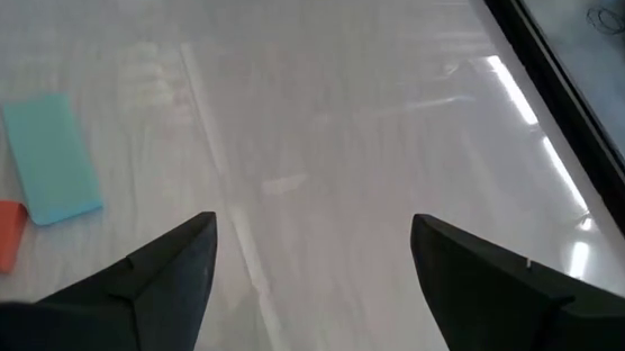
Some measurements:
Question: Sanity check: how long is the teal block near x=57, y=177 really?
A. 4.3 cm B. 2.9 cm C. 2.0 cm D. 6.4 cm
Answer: D.

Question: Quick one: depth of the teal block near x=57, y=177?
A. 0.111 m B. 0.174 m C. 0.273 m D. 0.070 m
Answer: B.

